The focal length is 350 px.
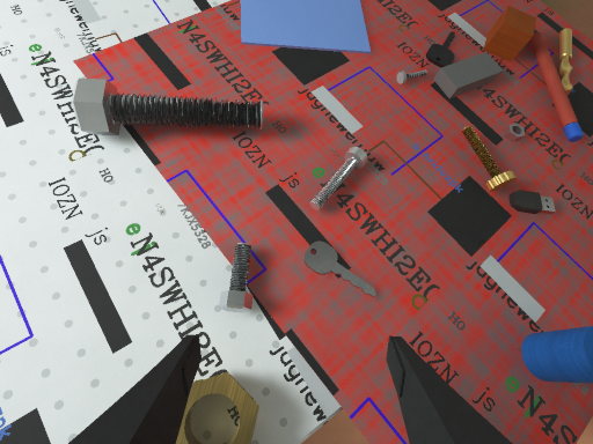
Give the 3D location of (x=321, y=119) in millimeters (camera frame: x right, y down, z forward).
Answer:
(19, -78, 263)

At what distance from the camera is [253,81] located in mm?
268

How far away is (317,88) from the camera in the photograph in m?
0.275

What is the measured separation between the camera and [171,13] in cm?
28.4

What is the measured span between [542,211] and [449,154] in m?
0.077

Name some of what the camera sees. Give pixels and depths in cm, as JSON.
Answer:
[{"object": "nut", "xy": [235, 394], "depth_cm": 16.5}, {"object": "cylinder", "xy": [561, 355], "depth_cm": 18.8}, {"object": "key", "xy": [330, 264], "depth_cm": 21.6}, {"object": "plug", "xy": [531, 202], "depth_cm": 25.1}, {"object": "bolt", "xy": [238, 291], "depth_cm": 18.9}]

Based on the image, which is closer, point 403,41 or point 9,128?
point 9,128

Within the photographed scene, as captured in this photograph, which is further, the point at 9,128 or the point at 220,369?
the point at 9,128

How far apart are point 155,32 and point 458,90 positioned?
0.811ft

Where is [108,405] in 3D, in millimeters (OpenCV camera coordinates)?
(-94, 92, 173)

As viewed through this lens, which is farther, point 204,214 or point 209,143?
point 209,143

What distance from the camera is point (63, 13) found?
267 mm

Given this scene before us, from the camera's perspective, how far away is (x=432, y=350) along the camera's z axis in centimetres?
20.8

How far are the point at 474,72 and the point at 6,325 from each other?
367 mm

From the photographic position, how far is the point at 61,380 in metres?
0.174

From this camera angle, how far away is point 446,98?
0.958 ft

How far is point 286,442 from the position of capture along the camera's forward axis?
17.9cm

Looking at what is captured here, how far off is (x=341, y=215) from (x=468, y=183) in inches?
4.16
